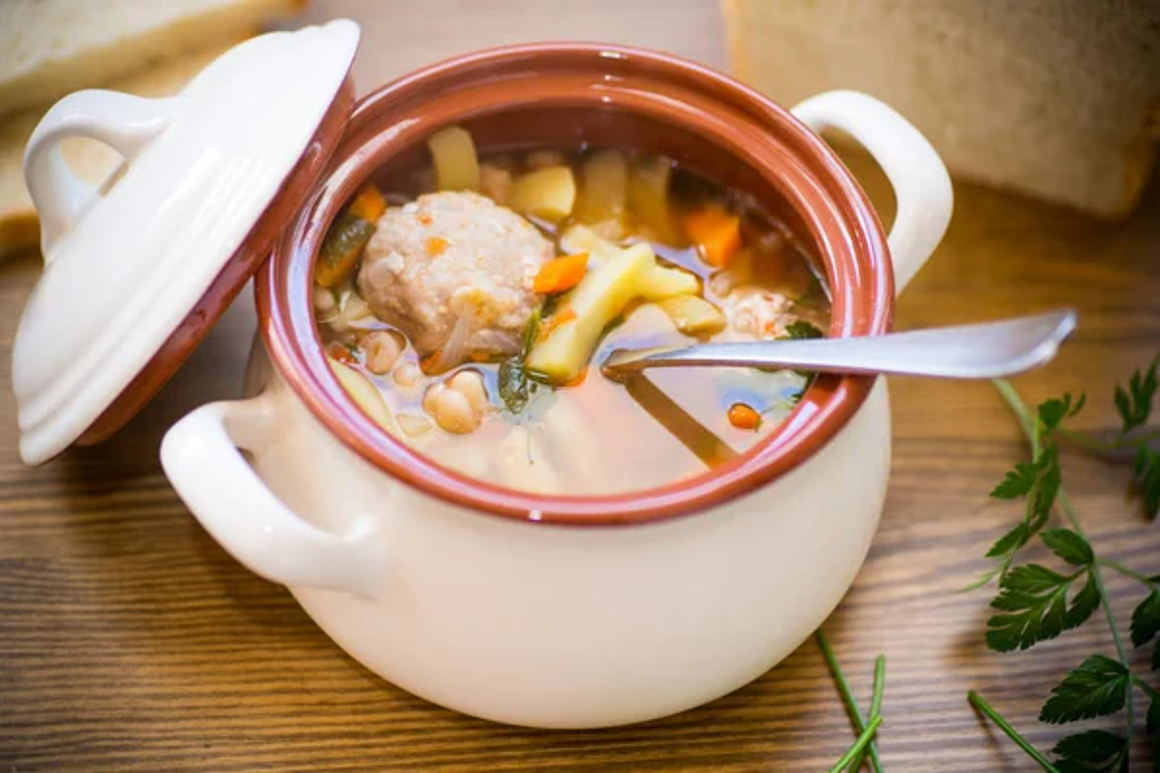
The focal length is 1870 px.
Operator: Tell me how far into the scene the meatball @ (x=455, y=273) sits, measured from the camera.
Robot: 41.9 centimeters.
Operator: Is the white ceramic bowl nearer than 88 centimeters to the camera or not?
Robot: Yes.
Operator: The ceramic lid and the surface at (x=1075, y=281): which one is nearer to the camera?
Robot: The ceramic lid.
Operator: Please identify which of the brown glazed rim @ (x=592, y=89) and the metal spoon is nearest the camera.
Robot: The metal spoon.
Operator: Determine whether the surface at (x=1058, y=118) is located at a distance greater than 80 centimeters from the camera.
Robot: No.
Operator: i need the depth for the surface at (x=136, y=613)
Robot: 41.6 centimeters.
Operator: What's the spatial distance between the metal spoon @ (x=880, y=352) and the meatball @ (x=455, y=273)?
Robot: 10.1 centimeters.
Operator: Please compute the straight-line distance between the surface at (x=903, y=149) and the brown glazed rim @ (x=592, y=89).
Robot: 7.4 centimeters.
